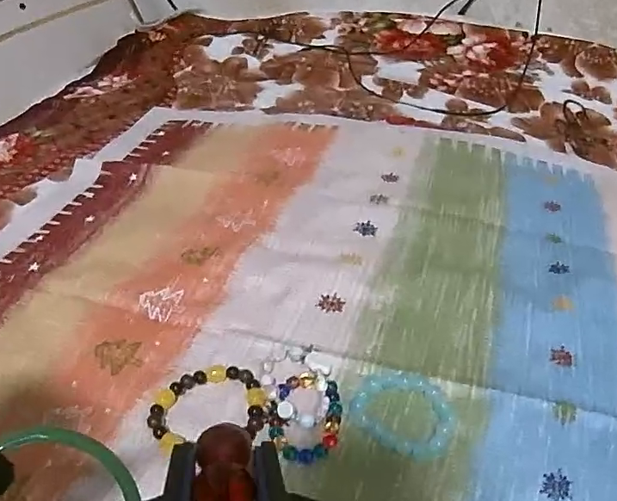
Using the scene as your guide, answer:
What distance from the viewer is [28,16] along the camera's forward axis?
0.92 m

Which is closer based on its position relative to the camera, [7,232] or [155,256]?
[155,256]

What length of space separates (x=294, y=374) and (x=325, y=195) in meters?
0.25

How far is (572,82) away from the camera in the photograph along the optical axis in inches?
32.59

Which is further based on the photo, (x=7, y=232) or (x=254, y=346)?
(x=7, y=232)

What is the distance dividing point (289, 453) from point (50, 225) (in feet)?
1.32

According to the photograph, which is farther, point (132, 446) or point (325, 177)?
point (325, 177)

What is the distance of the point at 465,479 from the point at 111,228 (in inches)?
16.78

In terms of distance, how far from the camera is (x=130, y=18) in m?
1.16

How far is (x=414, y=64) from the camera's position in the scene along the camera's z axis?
90.0 cm

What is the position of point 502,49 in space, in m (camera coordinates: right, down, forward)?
(0.377, -0.390, 0.914)

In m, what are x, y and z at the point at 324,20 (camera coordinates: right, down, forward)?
(0.049, -0.494, 1.059)

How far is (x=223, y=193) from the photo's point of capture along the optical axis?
0.58 metres

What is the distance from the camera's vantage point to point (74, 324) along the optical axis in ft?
1.35

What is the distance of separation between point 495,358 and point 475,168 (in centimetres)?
31.0

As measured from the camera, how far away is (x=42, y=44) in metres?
0.95

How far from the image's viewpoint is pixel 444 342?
389 mm
